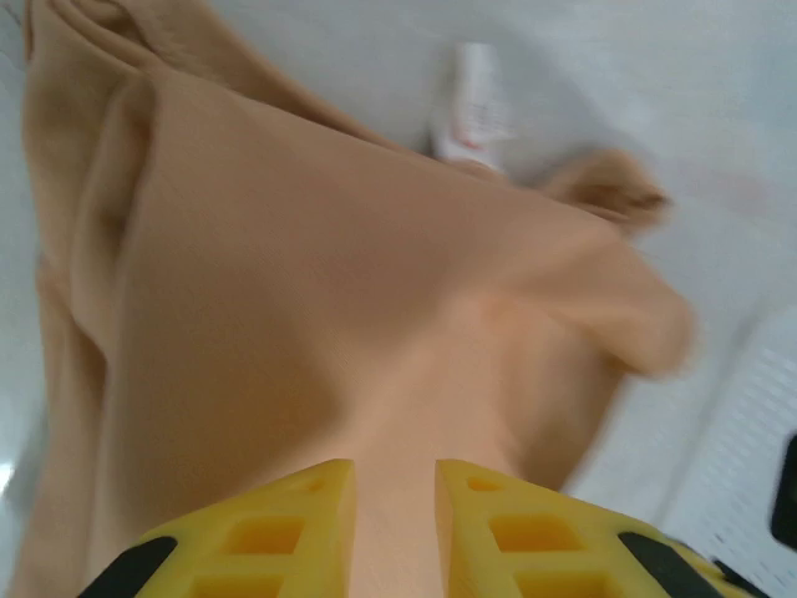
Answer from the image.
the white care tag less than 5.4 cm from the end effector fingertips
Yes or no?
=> no
